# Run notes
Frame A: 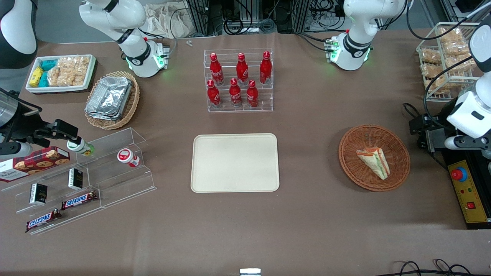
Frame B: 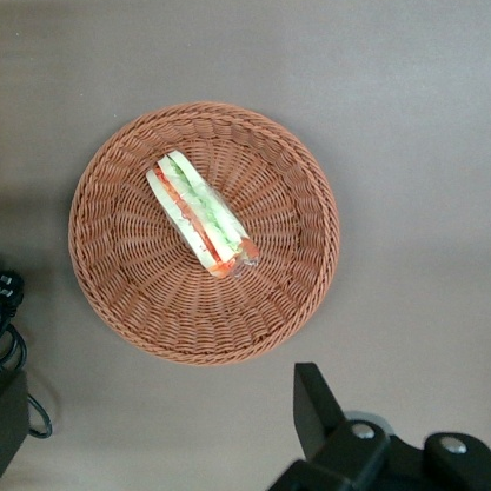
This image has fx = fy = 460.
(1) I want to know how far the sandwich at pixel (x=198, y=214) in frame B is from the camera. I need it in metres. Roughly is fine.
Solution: ~0.44 m.
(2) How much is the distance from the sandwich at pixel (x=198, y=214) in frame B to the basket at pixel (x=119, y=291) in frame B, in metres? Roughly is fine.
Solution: ~0.16 m.
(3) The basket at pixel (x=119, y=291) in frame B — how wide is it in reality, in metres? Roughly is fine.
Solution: ~0.29 m.
